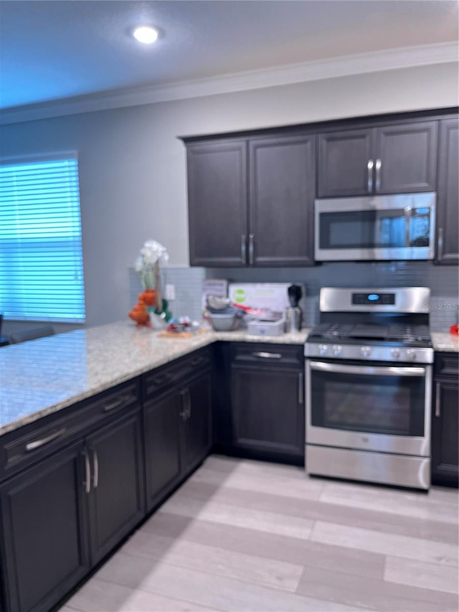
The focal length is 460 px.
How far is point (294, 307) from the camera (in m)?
3.321
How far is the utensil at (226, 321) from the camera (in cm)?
349.8
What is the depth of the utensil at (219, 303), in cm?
352.9
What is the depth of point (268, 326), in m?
3.296
